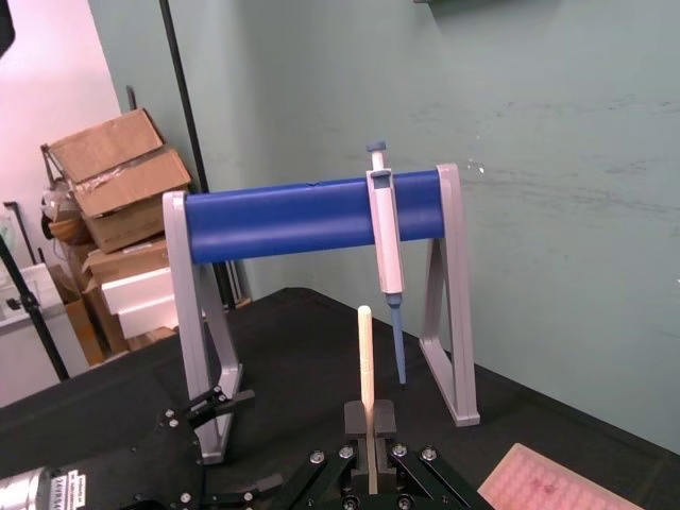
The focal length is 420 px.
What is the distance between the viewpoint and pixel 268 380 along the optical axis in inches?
22.37

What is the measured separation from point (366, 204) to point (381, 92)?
1.808 ft

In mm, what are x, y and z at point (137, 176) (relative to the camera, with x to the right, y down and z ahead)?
(-769, -316, 1550)

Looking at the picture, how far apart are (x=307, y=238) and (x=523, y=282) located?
51.4 cm

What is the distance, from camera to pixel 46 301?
106.7 centimetres

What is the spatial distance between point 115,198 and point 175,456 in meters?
1.457

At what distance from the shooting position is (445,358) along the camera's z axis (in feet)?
1.818

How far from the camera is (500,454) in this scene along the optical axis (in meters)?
0.423

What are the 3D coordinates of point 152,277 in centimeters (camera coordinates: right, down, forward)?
(-72.4, 6.1, 157.6)

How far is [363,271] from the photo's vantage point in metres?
1.133

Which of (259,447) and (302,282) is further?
(302,282)

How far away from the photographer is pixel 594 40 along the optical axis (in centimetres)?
57.4

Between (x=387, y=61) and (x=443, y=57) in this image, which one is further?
(x=387, y=61)

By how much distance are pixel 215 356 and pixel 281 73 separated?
80.5 cm

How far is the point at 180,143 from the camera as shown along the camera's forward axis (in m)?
1.790

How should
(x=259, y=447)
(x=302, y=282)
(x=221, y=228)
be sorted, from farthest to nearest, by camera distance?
(x=302, y=282) > (x=259, y=447) > (x=221, y=228)

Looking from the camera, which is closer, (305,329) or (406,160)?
(305,329)

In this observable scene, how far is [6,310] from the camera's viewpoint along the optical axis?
3.450ft

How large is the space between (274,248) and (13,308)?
1.009 metres

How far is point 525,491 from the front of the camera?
1.056 feet

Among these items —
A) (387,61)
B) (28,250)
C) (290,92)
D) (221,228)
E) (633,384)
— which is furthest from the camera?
(28,250)

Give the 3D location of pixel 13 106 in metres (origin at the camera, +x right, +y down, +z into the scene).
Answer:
(-1.601, -0.751, 2.008)

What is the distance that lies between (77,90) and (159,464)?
2.443 m
